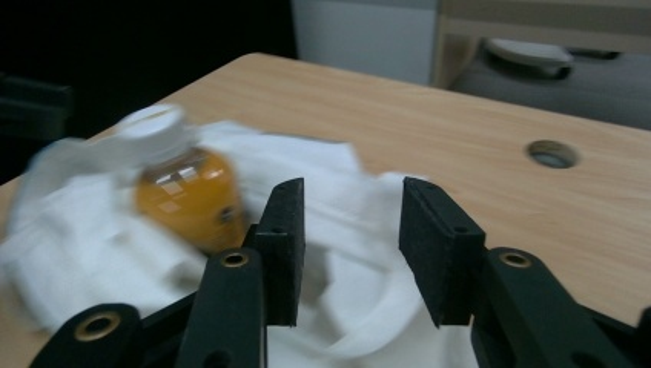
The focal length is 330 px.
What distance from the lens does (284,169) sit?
235mm

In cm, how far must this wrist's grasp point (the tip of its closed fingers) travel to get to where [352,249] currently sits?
9.0

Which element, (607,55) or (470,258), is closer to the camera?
(470,258)

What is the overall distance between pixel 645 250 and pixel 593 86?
1.588 meters

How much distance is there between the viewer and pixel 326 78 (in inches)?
21.10

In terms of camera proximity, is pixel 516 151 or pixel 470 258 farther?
pixel 516 151

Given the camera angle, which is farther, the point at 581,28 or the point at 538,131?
the point at 581,28

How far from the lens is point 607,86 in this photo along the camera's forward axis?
1.439m

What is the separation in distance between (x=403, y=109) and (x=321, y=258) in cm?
30.1

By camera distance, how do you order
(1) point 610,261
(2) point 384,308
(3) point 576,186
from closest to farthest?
(2) point 384,308
(1) point 610,261
(3) point 576,186

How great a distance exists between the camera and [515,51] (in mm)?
1585

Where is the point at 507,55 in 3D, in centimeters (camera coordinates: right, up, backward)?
(89.1, 62.5, -161.8)

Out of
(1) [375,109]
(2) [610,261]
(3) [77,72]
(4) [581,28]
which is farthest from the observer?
(4) [581,28]

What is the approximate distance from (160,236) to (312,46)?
5.468ft

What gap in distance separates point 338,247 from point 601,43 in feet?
4.396

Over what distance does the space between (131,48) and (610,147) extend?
119.3cm

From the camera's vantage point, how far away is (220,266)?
6.6 centimetres

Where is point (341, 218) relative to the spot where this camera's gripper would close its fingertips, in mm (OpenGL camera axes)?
(2, -15, -97)

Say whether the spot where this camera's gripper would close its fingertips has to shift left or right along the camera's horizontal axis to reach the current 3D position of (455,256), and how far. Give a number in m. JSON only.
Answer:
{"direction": "right", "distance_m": 0.019}

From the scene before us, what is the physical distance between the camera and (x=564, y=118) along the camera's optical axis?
0.392m

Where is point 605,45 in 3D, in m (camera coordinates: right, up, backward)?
(0.905, 0.447, -1.069)

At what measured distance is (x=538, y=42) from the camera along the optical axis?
1.169 metres

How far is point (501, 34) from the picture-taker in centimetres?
121.9

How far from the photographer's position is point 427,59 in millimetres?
1393

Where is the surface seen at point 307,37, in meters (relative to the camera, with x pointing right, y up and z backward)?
(-0.085, 0.731, -1.663)

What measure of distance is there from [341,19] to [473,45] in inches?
28.33

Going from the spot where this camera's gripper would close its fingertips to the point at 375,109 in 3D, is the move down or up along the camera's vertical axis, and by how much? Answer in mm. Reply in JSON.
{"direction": "up", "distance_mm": 107}
